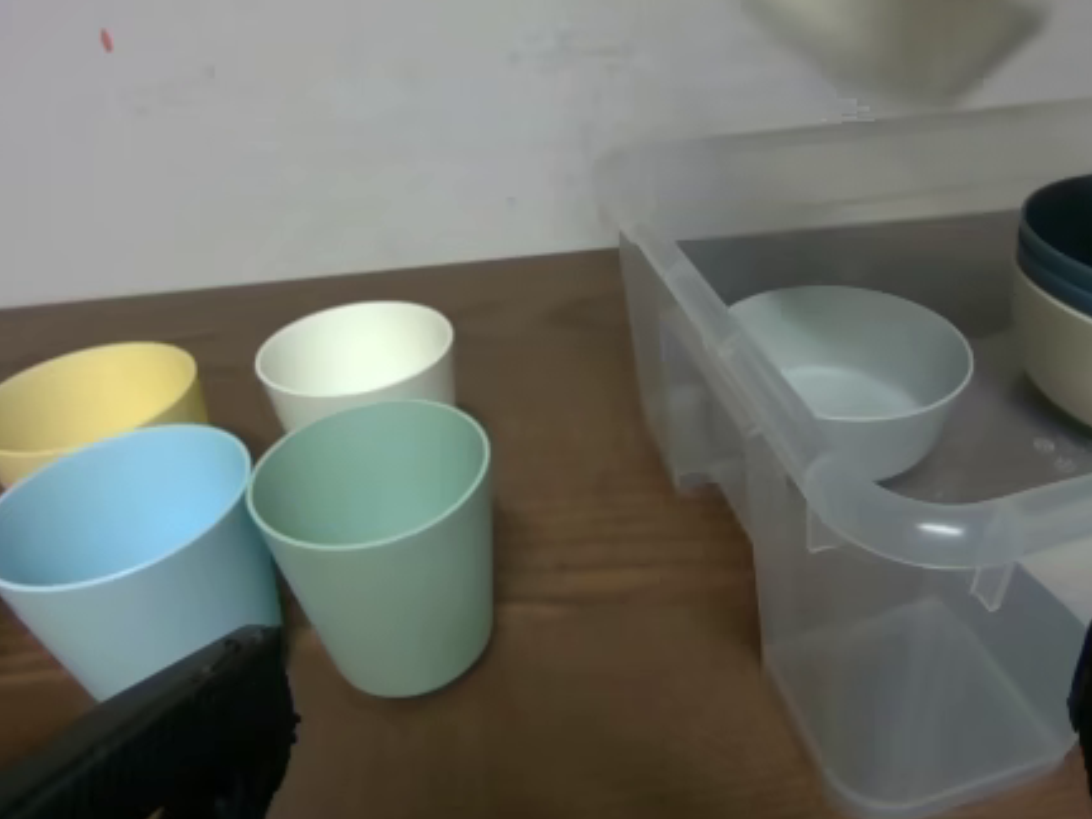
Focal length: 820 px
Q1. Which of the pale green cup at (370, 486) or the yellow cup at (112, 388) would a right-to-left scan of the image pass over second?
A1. The yellow cup

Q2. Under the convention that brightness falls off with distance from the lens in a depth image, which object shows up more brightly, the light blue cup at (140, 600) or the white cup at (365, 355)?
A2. The light blue cup

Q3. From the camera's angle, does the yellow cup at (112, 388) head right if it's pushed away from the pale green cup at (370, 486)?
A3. No

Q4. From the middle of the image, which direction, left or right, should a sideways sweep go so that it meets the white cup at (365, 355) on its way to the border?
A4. Left

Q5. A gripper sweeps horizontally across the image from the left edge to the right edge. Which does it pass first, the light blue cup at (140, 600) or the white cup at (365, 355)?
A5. The light blue cup

